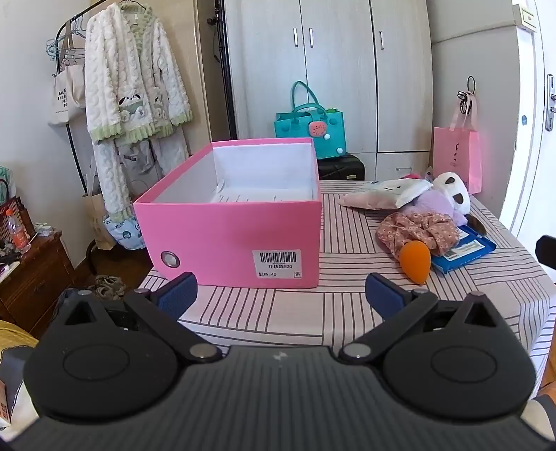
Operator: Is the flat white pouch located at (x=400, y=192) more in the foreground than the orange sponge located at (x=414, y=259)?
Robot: No
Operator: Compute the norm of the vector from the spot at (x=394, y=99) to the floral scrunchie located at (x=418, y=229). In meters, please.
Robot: Around 1.101 m.
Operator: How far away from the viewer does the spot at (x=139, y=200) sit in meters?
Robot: Estimated at 0.266 m.
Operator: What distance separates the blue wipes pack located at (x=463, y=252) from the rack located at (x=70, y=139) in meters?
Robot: Close to 1.700 m.
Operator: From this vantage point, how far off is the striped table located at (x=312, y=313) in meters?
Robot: The striped table located at (x=312, y=313) sits about 0.259 m away.
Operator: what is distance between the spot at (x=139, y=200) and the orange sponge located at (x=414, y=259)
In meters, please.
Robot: roughly 0.321 m
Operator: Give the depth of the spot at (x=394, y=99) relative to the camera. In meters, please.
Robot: The depth is 1.109 m.
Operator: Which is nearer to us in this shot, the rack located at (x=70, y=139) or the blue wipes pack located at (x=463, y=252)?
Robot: Looks like the blue wipes pack.
